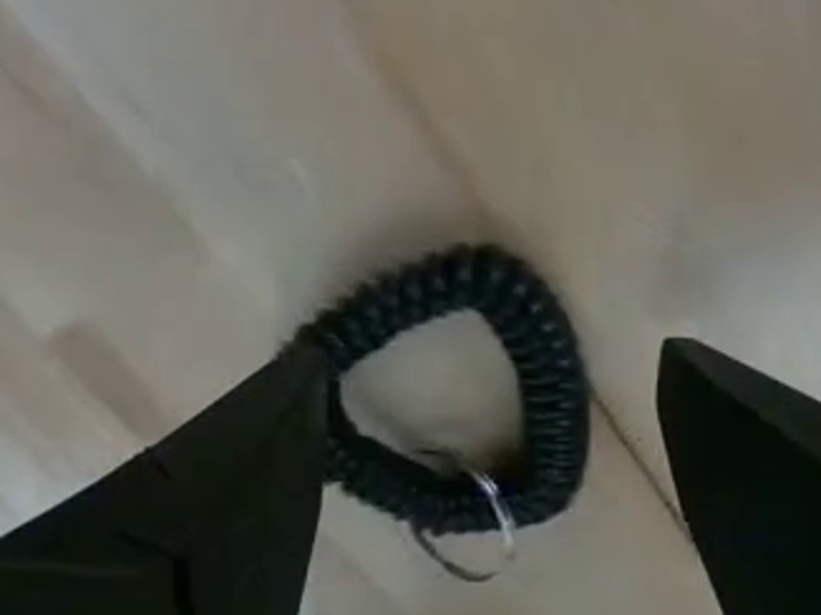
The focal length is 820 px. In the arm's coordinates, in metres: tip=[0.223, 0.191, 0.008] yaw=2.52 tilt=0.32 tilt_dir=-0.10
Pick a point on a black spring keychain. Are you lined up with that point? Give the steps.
Black spring keychain: pixel (462, 278)
Spot straight below the gripper: (527, 330)
Gap right in the picture ≈ -0.010 m
Gap up in the picture ≈ 0.007 m
Picture right, in the arm's axes = (cos(yaw), sin(yaw)) = (cos(2.52), sin(2.52)) = (-0.813, 0.582)
Picture up, in the arm's axes = (-sin(yaw), cos(yaw)) = (-0.582, -0.813)
Move = gap right × picture right + gap up × picture up = -0.010 × (-0.813, 0.582) + 0.007 × (-0.582, -0.813) = (0.004, -0.012) m
Goal = tip + move = (0.223, 0.191) + (0.004, -0.012) = (0.227, 0.179) m
Length of the move = √(0.004² + (-0.012)²) = 0.013 m
Lined up (within 0.02 m)? 0.013 < 0.02, so yes
